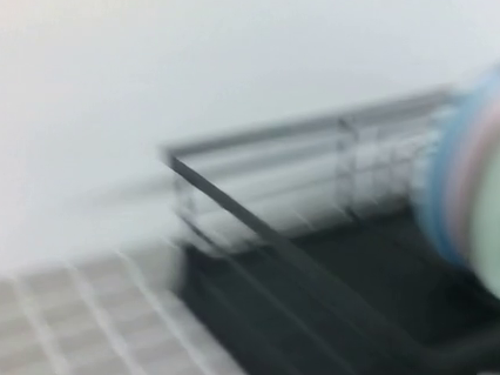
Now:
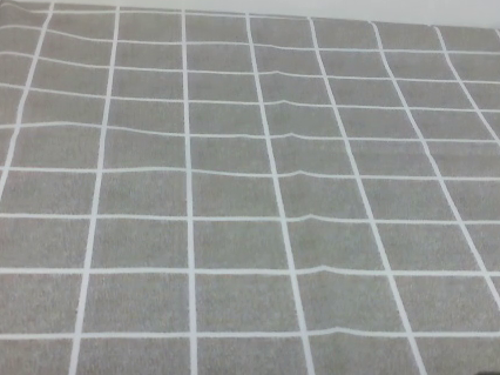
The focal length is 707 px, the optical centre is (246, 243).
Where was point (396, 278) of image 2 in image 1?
out of view
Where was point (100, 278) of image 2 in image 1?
out of view
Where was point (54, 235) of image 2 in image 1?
out of view
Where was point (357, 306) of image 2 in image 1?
out of view
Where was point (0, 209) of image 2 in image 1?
out of view
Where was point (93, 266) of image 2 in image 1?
out of view
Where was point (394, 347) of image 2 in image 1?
out of view
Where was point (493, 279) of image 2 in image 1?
out of view
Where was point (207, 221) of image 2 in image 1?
out of view
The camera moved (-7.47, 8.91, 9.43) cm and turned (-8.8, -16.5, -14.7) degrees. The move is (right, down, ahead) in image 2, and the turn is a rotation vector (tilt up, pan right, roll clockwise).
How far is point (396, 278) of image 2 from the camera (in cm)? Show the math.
In image 1: out of view, so can't triangulate
Depth ~ 33.9 cm
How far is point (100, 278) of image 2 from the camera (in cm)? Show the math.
In image 1: out of view, so can't triangulate
Depth ~ 31.9 cm
